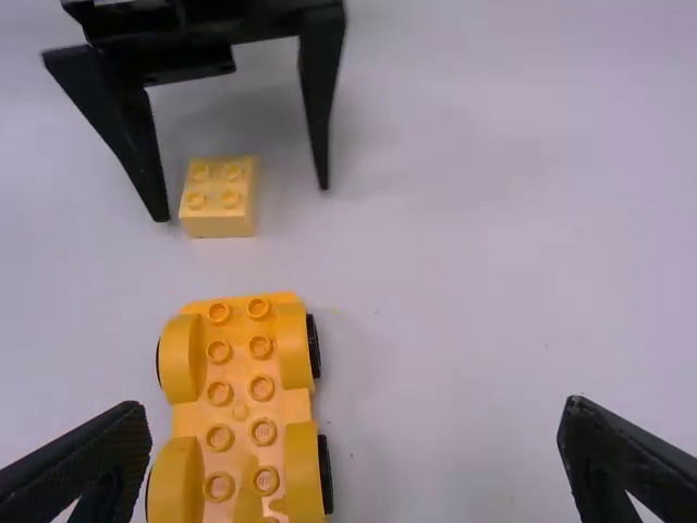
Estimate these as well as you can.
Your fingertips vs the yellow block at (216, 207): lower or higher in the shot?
lower
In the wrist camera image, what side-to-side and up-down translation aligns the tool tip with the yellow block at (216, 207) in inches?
left by 2.6 in; up by 0.4 in
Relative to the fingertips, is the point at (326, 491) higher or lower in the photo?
lower
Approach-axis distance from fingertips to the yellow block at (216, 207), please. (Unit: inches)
4.9 in
